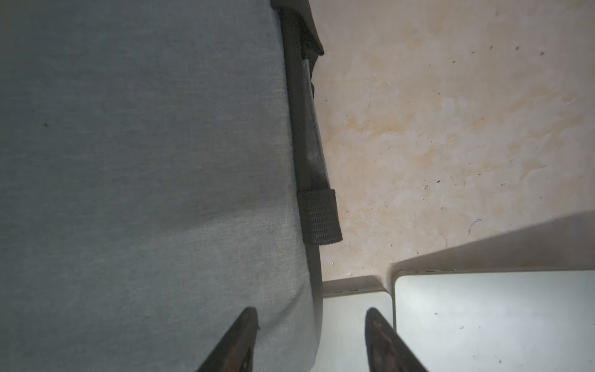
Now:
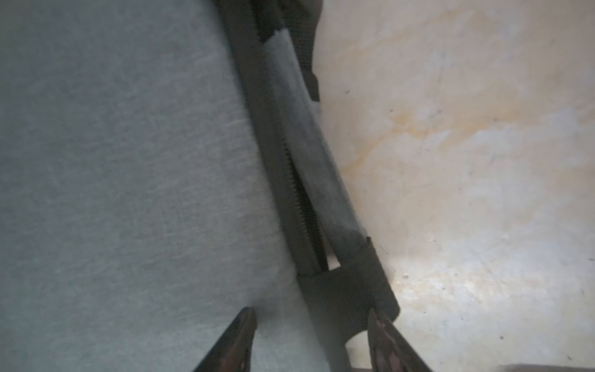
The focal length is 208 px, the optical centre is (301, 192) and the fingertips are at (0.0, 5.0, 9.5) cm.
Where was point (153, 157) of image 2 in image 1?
[219, 98]
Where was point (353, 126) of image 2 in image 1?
[327, 119]
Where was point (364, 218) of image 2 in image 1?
[328, 173]
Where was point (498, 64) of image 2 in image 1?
[391, 105]
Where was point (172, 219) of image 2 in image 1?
[223, 140]
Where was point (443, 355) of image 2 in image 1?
[364, 261]
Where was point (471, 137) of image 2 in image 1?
[380, 135]
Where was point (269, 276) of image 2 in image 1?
[281, 188]
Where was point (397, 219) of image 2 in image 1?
[345, 175]
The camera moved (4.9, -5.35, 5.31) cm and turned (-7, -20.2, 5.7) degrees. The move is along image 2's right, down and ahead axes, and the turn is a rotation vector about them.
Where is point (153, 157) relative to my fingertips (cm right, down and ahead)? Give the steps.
Match in image 1: (219, 98)
Lens distortion: small
Without the rotation = (219, 98) rotated by (7, 20.2, -5.7) degrees = (284, 80)
Parallax in x = 284 - 153 = 131 px
Pixels from centre = 284 - 301 = -17 px
Depth = (focal length · move right - pixels from centre · move ahead) / parallax = (208 · 4.9 - (-17) · 5.31) / 131 = (1019.2 - (-90.27)) / 131 = 1109.47 / 131 = 8.5 cm
Right of the camera = (x - centre x) · depth / focal length = (153 - 301) · 8.5 / 208 = -6.0 cm
Down from the camera = (y - centre y) · depth / focal length = (157 - 192) · 8.5 / 208 = -1.4 cm
From the fingertips = (right, down, depth) - fingertips = (-6.0, -1.4, 8.5) - (0.0, 5.0, 9.5) = (-6.0, -6.4, -1.0) cm
Between the fingers? no
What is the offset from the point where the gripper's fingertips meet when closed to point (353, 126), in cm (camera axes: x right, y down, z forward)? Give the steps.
Match in image 1: (327, 119)
Lens distortion: small, but non-square pixels can throw off triangulation
Estimated depth ≈ 9.6 cm
Right of the camera ≈ 2.4 cm
Down from the camera ≈ -2.9 cm
From the fingertips = (right, down, depth) - fingertips = (2.4, -2.9, 9.6) - (0.0, 5.0, 9.5) = (2.4, -7.9, 0.1) cm
Between the fingers? no
